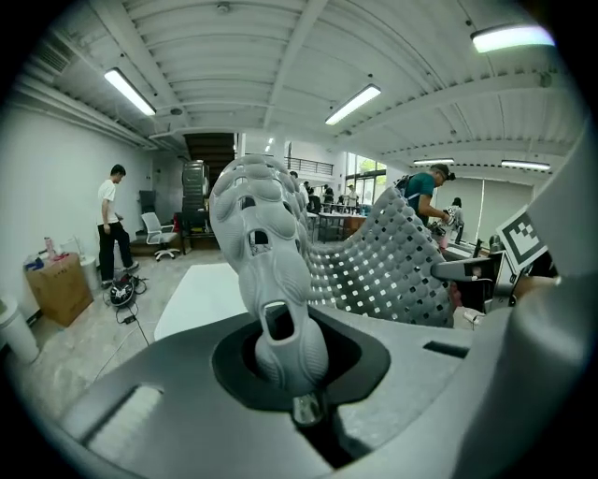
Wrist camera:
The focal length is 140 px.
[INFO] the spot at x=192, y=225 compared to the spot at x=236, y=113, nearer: the spot at x=236, y=113
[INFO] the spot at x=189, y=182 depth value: 2.63m
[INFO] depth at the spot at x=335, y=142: 3.27m
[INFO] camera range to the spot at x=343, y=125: 2.58m
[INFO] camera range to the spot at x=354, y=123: 2.39m
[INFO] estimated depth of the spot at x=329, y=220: 3.82m
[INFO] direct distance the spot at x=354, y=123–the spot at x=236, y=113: 2.44m
